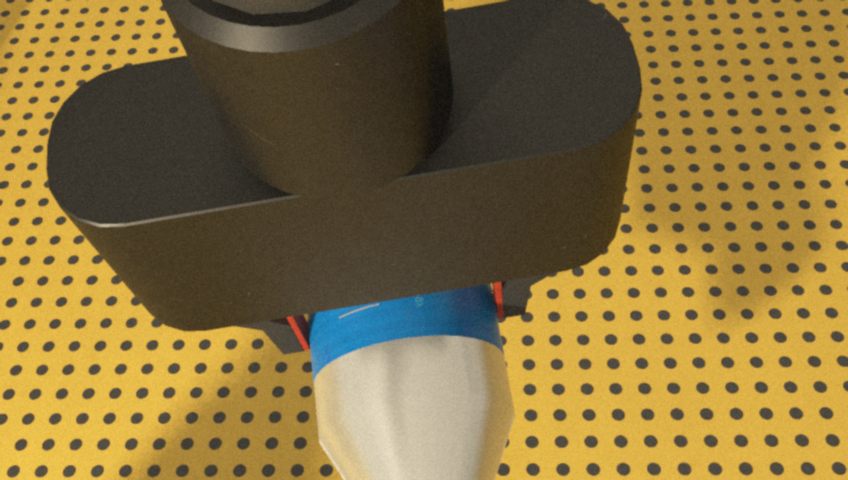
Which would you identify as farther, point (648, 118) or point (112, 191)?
point (648, 118)

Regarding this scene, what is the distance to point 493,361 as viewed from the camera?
323mm

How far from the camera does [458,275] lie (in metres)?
0.269

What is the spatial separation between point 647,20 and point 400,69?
0.461 m

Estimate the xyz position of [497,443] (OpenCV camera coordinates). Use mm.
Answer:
(23, 64, 318)

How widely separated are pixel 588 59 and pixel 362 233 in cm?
6.7

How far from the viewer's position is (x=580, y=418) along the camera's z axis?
1.521 ft

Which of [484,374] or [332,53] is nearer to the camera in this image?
[332,53]

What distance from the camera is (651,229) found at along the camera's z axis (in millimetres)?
524

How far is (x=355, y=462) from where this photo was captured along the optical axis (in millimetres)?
311

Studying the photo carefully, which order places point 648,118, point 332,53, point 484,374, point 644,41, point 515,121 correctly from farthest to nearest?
point 644,41 > point 648,118 > point 484,374 > point 515,121 > point 332,53

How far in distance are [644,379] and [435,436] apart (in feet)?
0.645

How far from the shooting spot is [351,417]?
1.012 ft

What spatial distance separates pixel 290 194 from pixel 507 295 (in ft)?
0.403

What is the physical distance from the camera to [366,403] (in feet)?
1.005

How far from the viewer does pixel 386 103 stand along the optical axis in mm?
195

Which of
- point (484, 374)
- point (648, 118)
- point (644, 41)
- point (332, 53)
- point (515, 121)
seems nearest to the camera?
point (332, 53)

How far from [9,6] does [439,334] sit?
485 mm

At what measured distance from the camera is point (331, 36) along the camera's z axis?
173 millimetres

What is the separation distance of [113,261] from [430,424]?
110 millimetres

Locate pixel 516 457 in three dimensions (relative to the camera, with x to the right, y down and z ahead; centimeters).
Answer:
(4.2, 9.8, 45.5)

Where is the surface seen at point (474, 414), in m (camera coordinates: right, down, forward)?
(0.015, 0.053, 0.309)
